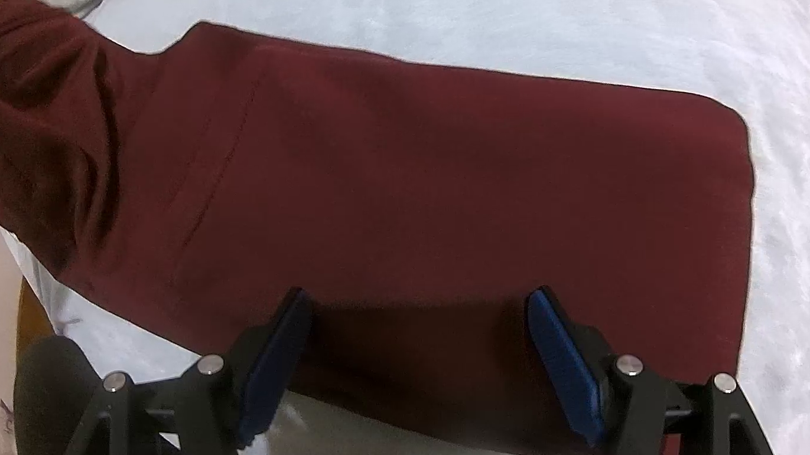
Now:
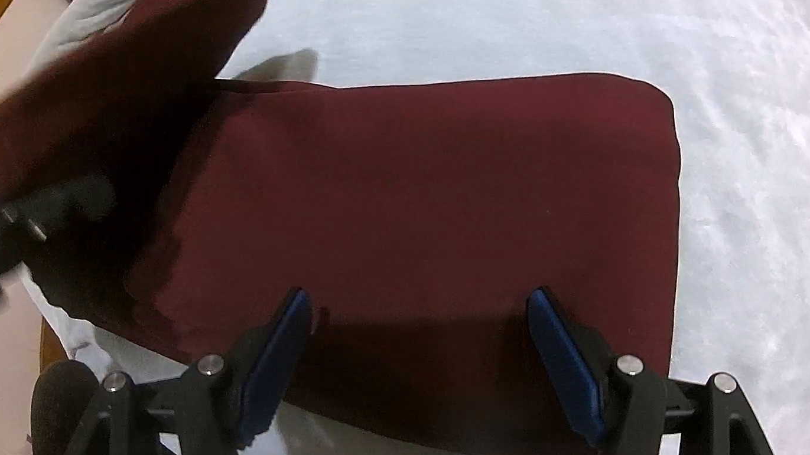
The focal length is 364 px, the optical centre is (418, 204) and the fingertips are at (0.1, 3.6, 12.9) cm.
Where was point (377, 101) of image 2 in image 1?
[447, 82]
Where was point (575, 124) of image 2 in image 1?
[666, 138]
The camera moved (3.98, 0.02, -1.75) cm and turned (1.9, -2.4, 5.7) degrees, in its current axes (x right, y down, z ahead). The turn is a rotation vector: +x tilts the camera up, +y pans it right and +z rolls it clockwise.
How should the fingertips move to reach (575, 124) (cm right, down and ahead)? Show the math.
In image 1: (666, 138)
Lens distortion: too large to triangulate
Estimated depth ≈ 14.0 cm
Right of the camera ≈ 6.6 cm
Down from the camera ≈ -3.4 cm
From the fingertips = (right, down, depth) - fingertips = (6.6, -3.4, 14.0) - (0.1, 3.6, 12.9) = (6.5, -7.0, 1.1) cm
Between the fingers? no
